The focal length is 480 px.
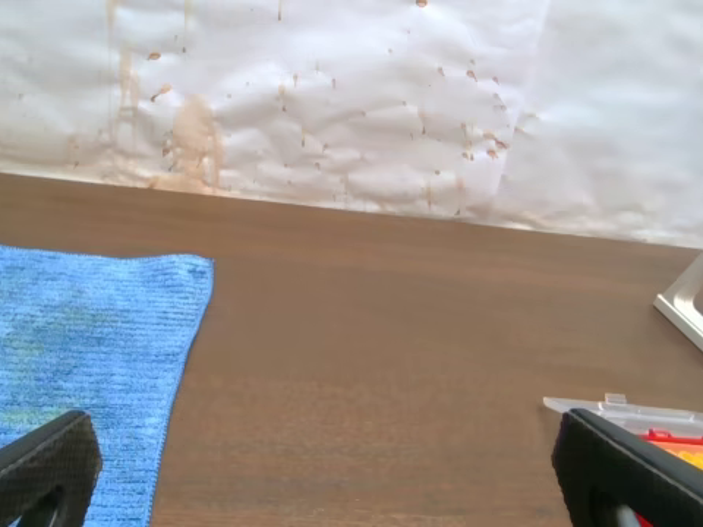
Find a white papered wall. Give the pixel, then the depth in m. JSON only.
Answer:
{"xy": [325, 101], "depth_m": 0.568}

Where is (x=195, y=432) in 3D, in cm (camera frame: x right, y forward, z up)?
(-9.7, 28.9, -10.6)

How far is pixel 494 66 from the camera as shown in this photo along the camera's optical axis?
0.57 meters

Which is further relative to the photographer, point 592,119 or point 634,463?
point 592,119

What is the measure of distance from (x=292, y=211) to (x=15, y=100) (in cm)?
35.2

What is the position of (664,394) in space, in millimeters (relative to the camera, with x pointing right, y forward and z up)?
(253, 404, -107)

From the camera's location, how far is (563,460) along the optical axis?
0.301 feet

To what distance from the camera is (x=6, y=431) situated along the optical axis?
0.859 ft

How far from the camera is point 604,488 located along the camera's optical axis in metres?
0.08

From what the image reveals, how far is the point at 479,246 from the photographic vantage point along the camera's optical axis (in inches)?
23.39

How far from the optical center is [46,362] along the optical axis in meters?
0.31

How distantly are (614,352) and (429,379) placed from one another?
0.19m

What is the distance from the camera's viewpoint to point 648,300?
541 mm

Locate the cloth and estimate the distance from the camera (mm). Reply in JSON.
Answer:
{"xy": [3, 365], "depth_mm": 302}

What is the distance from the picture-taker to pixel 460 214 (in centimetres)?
65.0

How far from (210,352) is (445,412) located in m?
0.18

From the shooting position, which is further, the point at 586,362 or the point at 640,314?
the point at 640,314

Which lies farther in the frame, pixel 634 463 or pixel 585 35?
pixel 585 35

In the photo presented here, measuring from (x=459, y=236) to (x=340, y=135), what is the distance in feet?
0.64
